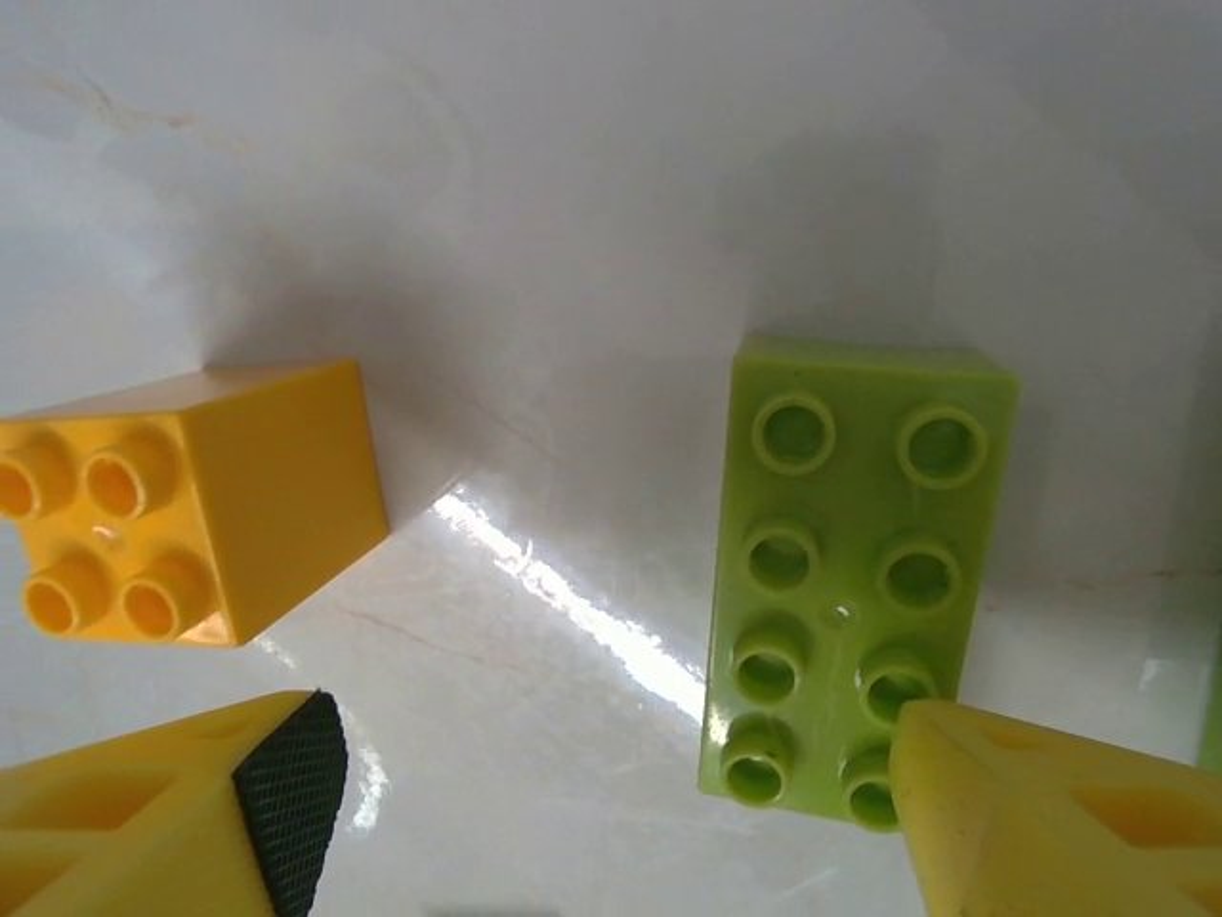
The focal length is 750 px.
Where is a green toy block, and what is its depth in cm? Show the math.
Location: (863, 449)
Edges: (717, 551), (974, 600)
Apparent size = sqrt((974 - 717)**2 + (600 - 551)**2) = 262 px
True size ~ 3.1 cm
Depth = focal length * true size / apparent size = 750 * 3.1 / 262 = 8.9 cm
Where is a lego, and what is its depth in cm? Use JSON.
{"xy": [180, 507], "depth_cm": 9.1}
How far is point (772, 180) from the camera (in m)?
0.098
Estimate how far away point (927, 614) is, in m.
0.087
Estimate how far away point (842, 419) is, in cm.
8.7
